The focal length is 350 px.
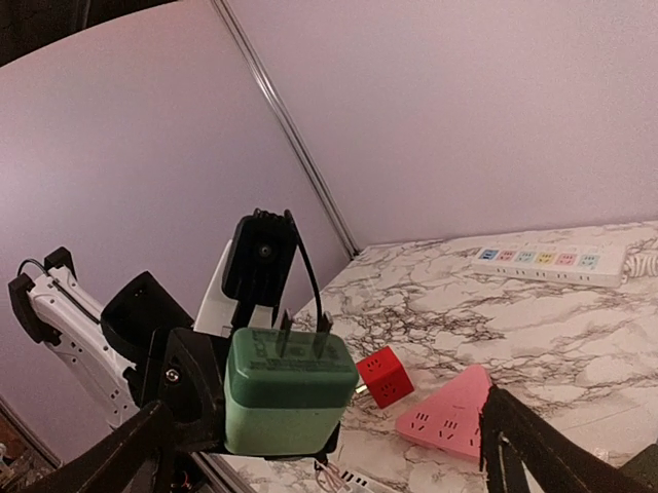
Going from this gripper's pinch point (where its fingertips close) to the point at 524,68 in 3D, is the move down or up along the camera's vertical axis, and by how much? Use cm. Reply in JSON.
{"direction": "up", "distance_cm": 37.8}

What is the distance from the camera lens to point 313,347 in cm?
11.3

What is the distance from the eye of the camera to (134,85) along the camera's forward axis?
74.9 centimetres

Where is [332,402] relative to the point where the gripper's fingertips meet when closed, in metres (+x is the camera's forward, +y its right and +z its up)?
(0.015, 0.003, 0.000)

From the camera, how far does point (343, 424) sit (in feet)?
1.587

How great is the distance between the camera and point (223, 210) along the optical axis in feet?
2.919

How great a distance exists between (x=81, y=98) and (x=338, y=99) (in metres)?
0.650

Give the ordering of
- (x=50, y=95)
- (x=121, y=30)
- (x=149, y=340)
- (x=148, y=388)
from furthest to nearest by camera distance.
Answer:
(x=121, y=30), (x=50, y=95), (x=149, y=340), (x=148, y=388)

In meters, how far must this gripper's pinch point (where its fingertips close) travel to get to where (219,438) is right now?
0.047

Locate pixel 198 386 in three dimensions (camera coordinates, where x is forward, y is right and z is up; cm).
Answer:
(12.5, -4.8, -5.6)

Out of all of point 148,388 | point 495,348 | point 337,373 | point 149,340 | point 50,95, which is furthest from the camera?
point 50,95

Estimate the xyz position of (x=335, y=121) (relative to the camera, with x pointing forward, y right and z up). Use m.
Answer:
(0.916, 0.040, 0.329)

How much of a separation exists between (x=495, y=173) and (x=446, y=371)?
44.1cm

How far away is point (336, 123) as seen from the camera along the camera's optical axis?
0.921 meters

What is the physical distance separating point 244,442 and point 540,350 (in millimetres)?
458

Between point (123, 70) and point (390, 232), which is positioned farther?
point (390, 232)

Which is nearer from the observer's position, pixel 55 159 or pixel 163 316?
pixel 163 316

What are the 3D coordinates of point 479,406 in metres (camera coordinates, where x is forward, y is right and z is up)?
(0.353, 0.183, -0.187)

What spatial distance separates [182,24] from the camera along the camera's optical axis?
0.835 m

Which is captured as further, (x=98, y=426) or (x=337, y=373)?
(x=98, y=426)

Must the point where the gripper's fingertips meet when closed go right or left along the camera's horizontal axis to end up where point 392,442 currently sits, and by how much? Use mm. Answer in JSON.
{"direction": "right", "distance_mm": 94}

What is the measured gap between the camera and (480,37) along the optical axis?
0.550 metres

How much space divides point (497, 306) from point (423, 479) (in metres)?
0.321

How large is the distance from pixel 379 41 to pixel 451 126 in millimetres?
250

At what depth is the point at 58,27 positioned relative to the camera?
5.286ft

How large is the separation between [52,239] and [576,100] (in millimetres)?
1079

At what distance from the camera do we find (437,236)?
2.914ft
